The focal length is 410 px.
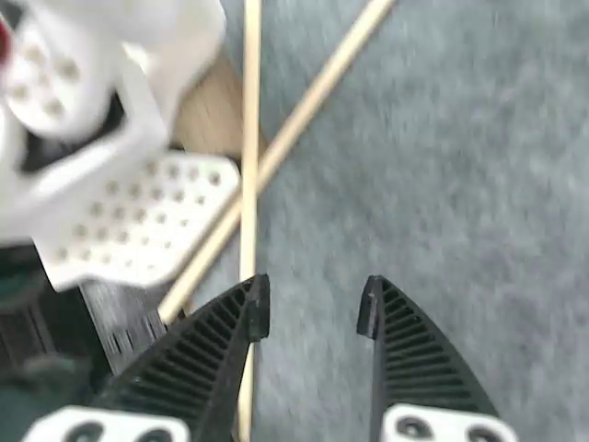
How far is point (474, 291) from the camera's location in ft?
0.562

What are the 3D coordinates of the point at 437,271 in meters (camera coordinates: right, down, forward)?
(0.056, 0.021, 0.172)

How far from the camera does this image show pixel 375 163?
172mm

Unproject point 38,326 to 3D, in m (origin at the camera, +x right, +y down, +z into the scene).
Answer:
(-0.115, 0.045, 0.180)

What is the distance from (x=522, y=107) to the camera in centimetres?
16.6

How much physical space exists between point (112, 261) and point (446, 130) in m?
0.144

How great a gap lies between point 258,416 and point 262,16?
0.556ft

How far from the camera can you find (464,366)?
9.2 cm

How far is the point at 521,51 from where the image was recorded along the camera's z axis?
0.540ft

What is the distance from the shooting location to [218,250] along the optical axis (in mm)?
176

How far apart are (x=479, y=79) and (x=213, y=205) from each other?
0.117 metres

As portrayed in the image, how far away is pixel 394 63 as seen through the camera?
0.553ft

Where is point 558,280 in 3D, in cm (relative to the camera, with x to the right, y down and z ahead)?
(10.3, 2.4, 16.9)

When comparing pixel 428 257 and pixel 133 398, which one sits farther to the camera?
pixel 428 257

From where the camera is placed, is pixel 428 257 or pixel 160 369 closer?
pixel 160 369

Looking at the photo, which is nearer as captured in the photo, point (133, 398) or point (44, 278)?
point (133, 398)

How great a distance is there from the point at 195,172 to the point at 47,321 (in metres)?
0.094

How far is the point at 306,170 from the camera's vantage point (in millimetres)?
174

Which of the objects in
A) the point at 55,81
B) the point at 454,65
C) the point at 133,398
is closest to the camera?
the point at 133,398

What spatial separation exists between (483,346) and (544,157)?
3.17 inches

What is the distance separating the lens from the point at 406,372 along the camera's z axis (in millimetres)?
89

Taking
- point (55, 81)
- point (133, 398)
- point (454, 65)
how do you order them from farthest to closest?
point (454, 65)
point (55, 81)
point (133, 398)

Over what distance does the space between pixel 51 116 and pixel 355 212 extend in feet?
0.365
